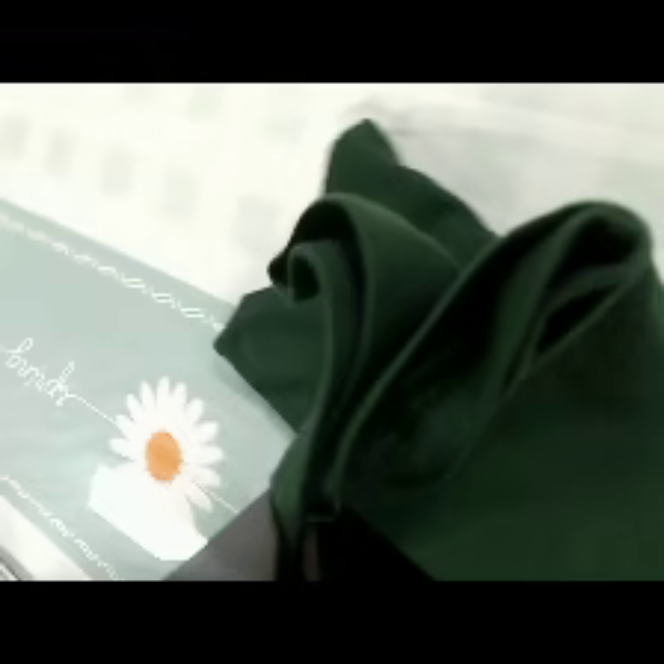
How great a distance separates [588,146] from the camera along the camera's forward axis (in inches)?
14.34

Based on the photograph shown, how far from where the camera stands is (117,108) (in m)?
0.56

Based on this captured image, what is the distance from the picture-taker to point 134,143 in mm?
561

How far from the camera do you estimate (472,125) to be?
0.40 meters

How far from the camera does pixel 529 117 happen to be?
0.38m

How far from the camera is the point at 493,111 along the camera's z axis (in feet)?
1.29

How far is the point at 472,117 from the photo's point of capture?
40.0cm

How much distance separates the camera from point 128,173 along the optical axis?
560mm
